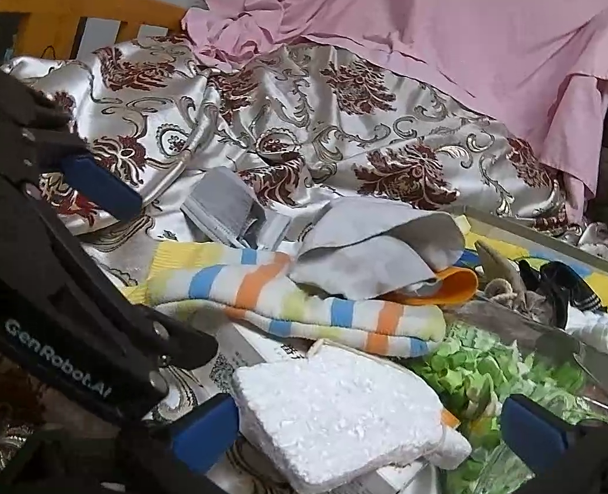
Q1. camera to the spot at pixel column 134, row 253 longer than camera to the spot at pixel column 350, row 226?
(1) Yes (2) No
A1. 1

Q2. Estimate how far from the lens the spot at pixel column 574, row 481 is.
(1) 0.100 m (2) 0.056 m (3) 0.179 m
A2. 2

Q3. Tell me the distance between the camera and the spot at pixel column 228, row 113.
(1) 0.652 m (2) 0.386 m
A3. 1

Q4. From this vantage point, how far off is the spot at pixel column 314, row 227?
(1) 1.331 m (2) 0.746 m (3) 0.235 m (4) 0.418 m
A4. 3

Q5. How far does the camera sit from the spot at pixel column 401, row 317?
(1) 0.358 m (2) 0.196 m (3) 0.655 m (4) 1.199 m
A5. 2

